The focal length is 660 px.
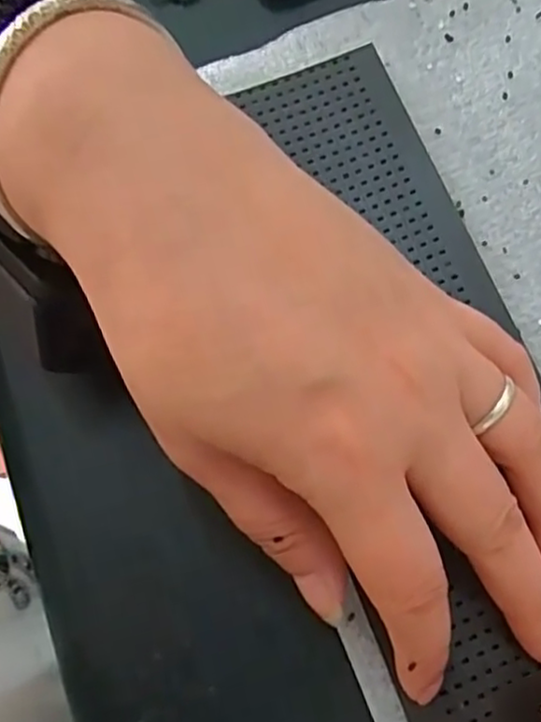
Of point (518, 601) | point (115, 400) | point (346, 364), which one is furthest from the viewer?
point (115, 400)

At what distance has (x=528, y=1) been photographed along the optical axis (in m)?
0.252

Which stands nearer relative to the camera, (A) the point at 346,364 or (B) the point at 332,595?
(A) the point at 346,364

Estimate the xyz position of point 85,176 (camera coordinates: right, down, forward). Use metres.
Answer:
(-0.039, -0.040, 0.157)

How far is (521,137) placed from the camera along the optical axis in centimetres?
23.5

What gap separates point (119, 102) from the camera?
154mm

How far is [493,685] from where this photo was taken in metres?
0.182

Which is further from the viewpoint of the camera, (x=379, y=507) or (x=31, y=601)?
(x=31, y=601)

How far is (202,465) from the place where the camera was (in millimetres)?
170

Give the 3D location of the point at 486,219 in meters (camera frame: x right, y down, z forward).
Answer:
(0.078, -0.050, 0.230)

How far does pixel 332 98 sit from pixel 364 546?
17.7cm

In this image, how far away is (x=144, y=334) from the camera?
15.5 centimetres

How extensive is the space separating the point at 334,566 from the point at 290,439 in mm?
51

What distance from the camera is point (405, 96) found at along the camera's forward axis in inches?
9.87

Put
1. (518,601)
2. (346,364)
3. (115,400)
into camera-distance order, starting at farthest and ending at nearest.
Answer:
(115,400)
(518,601)
(346,364)

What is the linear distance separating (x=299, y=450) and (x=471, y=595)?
0.087 metres

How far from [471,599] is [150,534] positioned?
133 millimetres

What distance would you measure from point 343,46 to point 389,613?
0.208 m

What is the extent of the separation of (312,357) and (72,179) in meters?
0.067

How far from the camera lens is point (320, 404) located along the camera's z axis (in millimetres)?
144

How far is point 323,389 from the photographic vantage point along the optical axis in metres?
0.144

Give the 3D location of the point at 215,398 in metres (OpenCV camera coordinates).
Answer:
(-0.011, 0.008, 0.148)

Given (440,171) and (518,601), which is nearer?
(518,601)
